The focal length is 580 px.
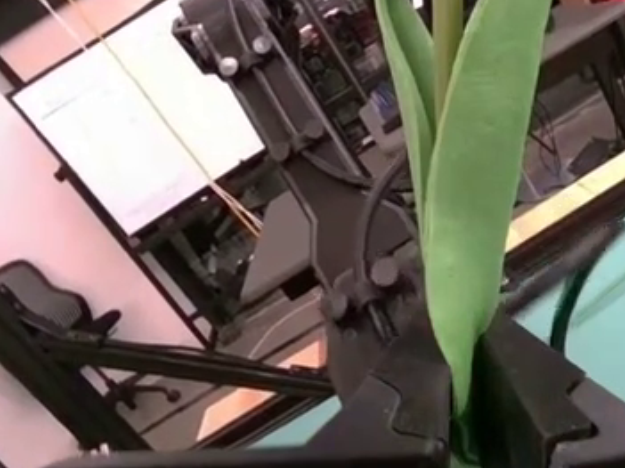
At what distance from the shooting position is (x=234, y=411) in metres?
0.738

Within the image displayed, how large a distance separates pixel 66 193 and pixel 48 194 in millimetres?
89

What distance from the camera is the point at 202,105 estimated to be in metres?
3.147

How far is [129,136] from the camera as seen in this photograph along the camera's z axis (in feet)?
10.425

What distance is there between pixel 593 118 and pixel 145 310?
9.168 ft

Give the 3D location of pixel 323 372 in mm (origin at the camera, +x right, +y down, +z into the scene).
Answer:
(14, 151, 640)

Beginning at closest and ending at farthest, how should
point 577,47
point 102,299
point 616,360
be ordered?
point 616,360 < point 577,47 < point 102,299

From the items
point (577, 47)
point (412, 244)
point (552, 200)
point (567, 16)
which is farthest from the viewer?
point (567, 16)

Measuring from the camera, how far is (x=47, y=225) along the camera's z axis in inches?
134.65

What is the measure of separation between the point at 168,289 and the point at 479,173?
3.646 m

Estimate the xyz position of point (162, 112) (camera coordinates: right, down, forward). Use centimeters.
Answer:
(-74.7, -62.4, 315.2)

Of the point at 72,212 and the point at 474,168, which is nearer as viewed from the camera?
the point at 474,168

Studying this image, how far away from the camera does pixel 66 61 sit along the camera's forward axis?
309.4 cm

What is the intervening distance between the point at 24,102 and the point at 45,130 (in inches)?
6.34

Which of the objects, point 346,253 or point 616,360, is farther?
point 616,360

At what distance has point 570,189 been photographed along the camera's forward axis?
69.9cm

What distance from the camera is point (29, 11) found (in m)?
3.316

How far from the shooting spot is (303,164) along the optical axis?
13.33 inches

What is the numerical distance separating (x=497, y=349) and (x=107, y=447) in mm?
637

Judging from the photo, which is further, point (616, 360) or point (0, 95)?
point (0, 95)

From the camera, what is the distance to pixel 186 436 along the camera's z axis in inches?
110.92

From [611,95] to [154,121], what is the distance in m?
2.250

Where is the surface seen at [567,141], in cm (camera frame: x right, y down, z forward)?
(139.3, -50.8, 297.7)
